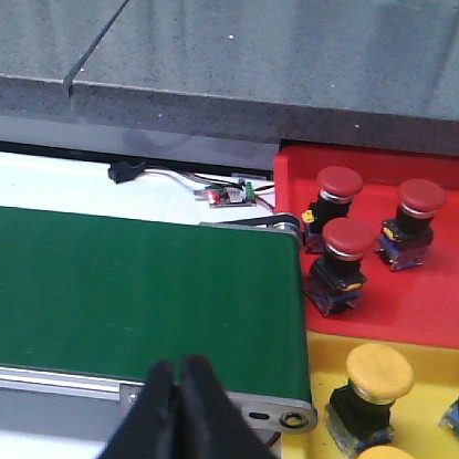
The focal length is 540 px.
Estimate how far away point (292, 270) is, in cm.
38.9
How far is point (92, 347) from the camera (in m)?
0.332
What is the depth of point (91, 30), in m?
0.649
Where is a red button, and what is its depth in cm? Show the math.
Pixel: (340, 181)
Opposite edges: (317, 181), (362, 181)
Size in pixels = 362 - 317 = 45 px
Physical size ~ 3.6 cm
Depth = focal length * physical size / size in pixels = 540 * 3.6 / 45 = 43.2 cm
